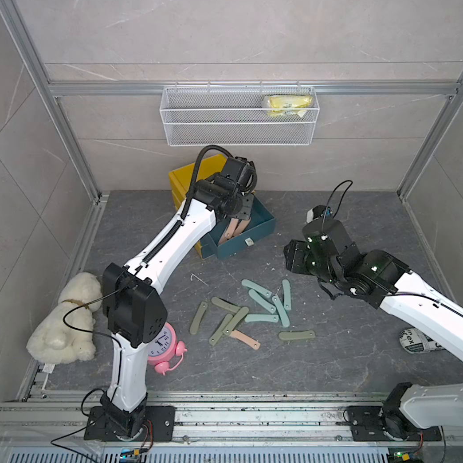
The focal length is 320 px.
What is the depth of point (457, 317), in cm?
45.2
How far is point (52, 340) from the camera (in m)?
0.753
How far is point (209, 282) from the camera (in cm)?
99.4
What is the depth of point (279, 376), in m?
0.820
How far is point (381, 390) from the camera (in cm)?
80.1
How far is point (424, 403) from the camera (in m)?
0.586
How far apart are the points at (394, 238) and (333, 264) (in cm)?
67.3
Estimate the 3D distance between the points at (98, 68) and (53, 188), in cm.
38.9
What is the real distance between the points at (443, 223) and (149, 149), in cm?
102.8
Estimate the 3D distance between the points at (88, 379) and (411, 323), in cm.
75.9
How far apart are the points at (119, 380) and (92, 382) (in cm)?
27.7
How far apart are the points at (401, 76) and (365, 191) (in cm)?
42.9
